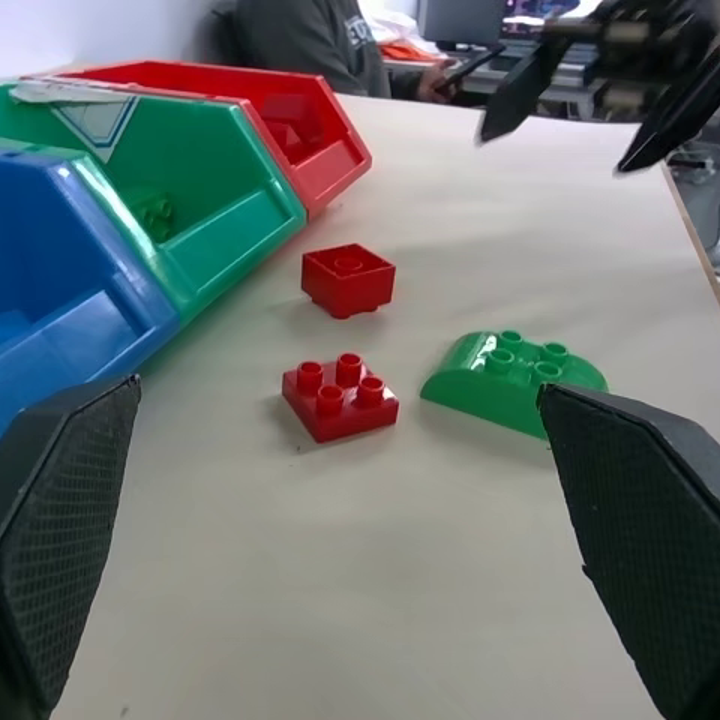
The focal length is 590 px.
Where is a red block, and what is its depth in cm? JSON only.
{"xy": [338, 398], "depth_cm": 22.6}
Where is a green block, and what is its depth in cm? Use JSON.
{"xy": [491, 374], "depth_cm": 23.2}
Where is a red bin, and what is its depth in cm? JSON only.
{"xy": [294, 111], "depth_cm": 35.0}
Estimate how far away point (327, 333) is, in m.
0.295
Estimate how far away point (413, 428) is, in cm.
23.7
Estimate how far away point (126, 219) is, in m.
0.196
